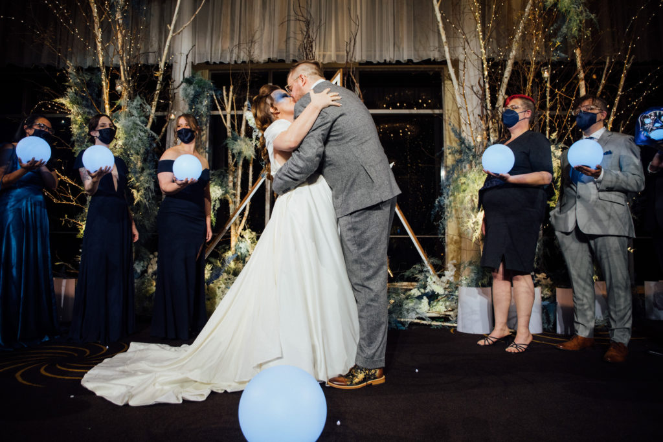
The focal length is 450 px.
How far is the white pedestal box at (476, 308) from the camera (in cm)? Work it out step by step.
Edge pixels: (474, 287), (474, 334)
True span ≈ 38.6 cm
Span in pixels = 334 − 287 = 47 px
Distance = focal length × true span / span in pixels = 450 × 38.6 / 47 = 369.6 cm
